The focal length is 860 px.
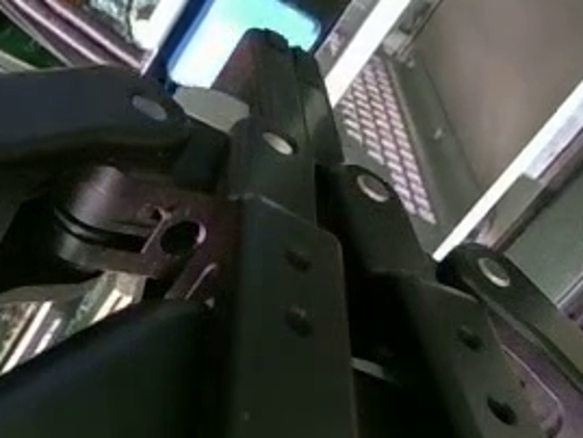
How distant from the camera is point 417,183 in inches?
9.69

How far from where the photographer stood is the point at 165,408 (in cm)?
7.7

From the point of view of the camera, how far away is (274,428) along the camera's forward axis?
0.072 meters

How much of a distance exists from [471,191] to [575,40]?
0.048m

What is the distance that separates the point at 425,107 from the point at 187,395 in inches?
8.86

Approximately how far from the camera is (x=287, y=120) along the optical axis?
130 millimetres

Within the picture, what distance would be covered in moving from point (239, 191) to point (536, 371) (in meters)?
0.045

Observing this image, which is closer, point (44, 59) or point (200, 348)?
point (200, 348)

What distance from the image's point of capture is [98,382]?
0.249 ft

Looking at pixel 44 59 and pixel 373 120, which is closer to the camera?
pixel 373 120

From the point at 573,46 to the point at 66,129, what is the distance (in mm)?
168

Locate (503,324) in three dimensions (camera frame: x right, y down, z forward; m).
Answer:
(0.028, 0.014, 0.117)

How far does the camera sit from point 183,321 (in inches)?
3.46

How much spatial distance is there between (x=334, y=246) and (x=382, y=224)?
23mm

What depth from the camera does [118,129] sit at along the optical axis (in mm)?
104

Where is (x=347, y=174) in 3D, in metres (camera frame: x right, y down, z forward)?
(0.008, -0.007, 0.130)

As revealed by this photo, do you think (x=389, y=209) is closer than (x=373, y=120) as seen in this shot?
Yes

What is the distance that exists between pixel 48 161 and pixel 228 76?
5.6 cm

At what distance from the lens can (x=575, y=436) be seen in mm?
113

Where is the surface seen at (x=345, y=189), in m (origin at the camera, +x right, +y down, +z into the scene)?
(0.008, -0.004, 0.126)

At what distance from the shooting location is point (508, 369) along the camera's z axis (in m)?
0.097

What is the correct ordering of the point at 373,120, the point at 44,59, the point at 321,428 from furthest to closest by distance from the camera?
the point at 44,59 > the point at 373,120 > the point at 321,428

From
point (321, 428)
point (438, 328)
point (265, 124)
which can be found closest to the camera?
point (321, 428)
